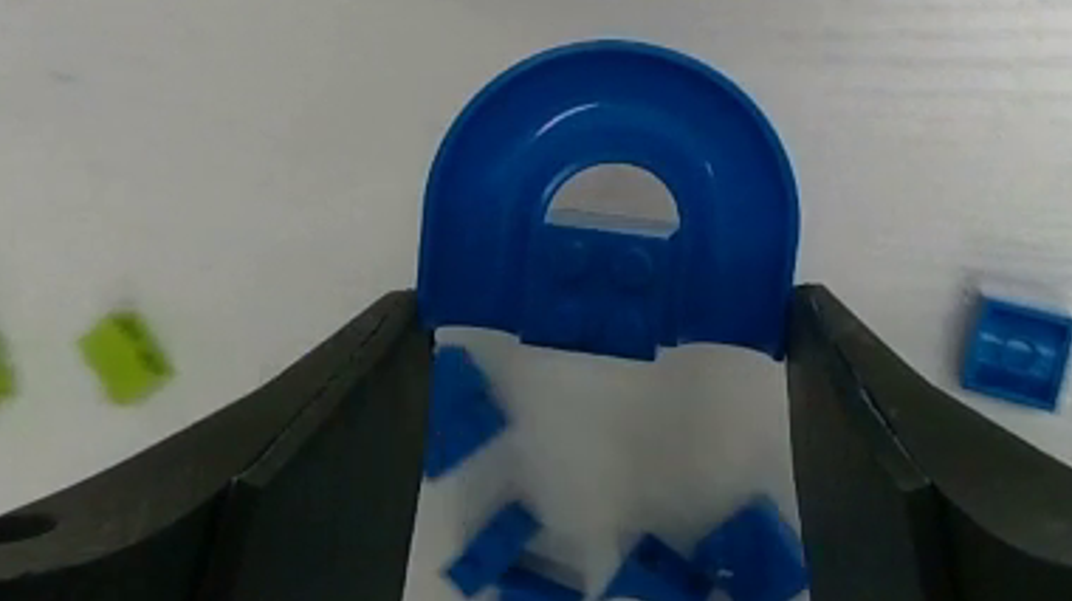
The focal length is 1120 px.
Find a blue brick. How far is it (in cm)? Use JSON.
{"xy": [1016, 356], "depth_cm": 18.1}
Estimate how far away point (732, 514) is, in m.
0.196
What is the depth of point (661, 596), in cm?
19.0
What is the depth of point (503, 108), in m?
0.140
